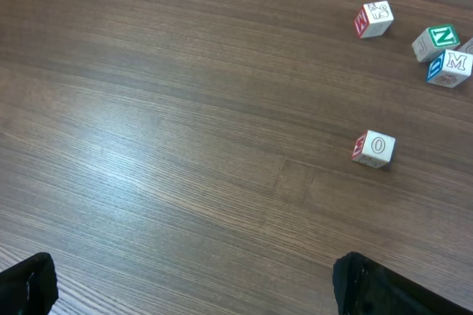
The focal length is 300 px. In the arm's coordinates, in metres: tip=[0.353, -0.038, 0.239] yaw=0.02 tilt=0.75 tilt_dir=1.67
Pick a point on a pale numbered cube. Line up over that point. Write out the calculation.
Pale numbered cube: pixel (450, 66)
Where the gripper would land: (215, 258)
Offset right in the picture ≈ 0.288 m
Offset up in the picture ≈ 0.222 m
Picture right, in the arm's axes = (cos(yaw), sin(yaw)) = (cos(0.02), sin(0.02)) = (1.000, 0.020)
Picture up, in the arm's axes = (-sin(yaw), cos(yaw)) = (-0.020, 1.000)
Move = offset right * picture right + offset up * picture up = 0.288 * (1.000, 0.020) + 0.222 * (-0.020, 1.000) = (0.284, 0.228) m
Target = tip + move = (0.353, -0.038) + (0.284, 0.228) = (0.637, 0.190) m
Distance to move = sqrt(0.284^2 + 0.228^2) = 0.364 m
Lined up before the move (within 0.02 m)? 0.364 >= 0.02, so no
